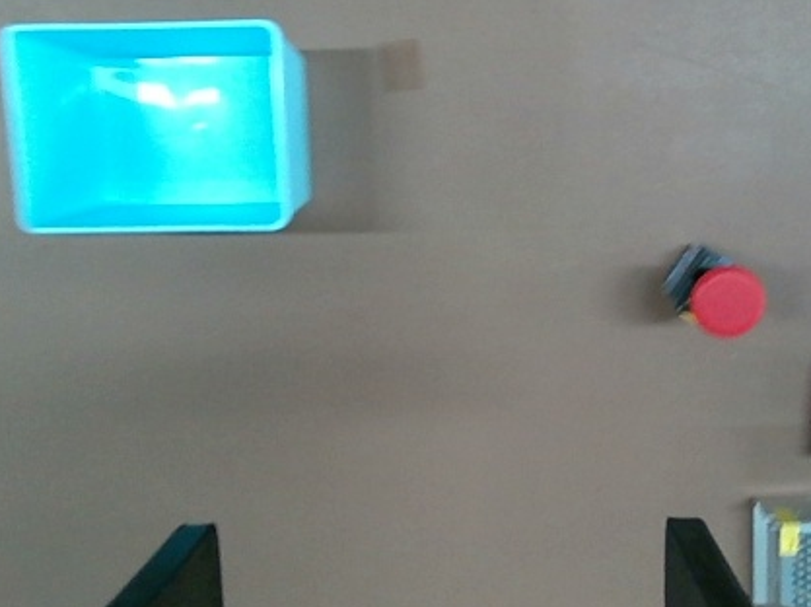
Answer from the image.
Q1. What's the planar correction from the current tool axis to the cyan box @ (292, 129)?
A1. Left by 4.0 inches and up by 4.3 inches.

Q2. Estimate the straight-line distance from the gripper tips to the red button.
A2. 10.4 inches.

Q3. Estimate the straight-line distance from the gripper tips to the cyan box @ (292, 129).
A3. 11.7 inches.

